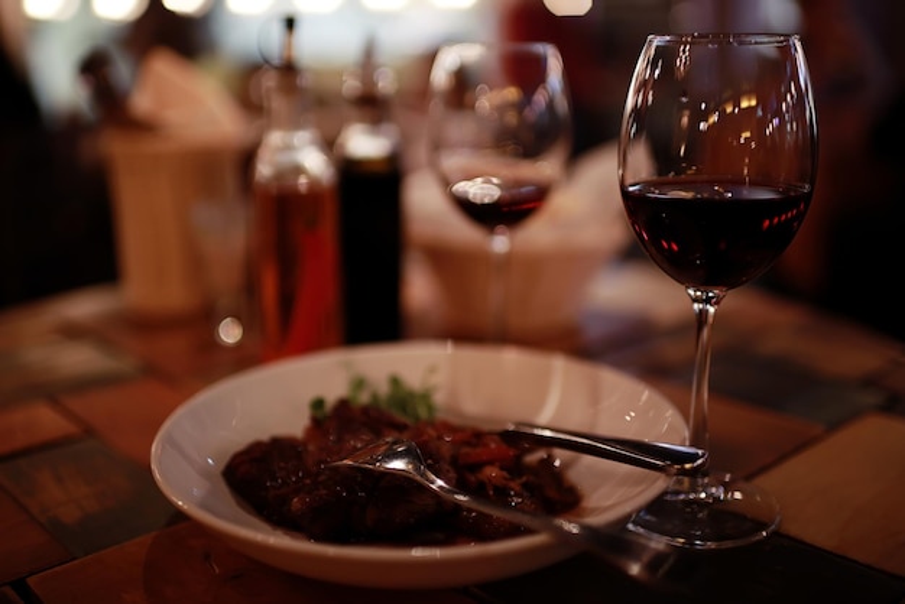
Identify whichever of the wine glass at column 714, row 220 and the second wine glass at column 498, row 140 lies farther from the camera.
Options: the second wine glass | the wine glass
the second wine glass
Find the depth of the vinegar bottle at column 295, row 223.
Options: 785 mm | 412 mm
785 mm
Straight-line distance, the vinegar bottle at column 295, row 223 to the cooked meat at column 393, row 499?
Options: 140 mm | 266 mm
266 mm
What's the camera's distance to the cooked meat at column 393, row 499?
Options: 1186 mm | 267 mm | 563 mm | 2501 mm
563 mm
